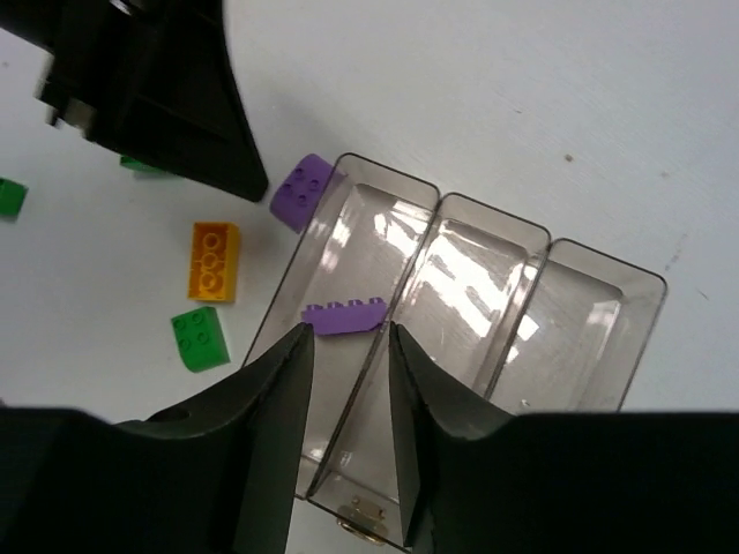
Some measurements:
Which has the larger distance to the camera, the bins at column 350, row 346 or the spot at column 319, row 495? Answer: bins at column 350, row 346
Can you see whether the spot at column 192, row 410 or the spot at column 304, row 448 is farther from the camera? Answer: spot at column 304, row 448
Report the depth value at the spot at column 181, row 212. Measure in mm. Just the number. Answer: 396
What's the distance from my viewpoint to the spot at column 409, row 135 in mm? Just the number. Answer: 381
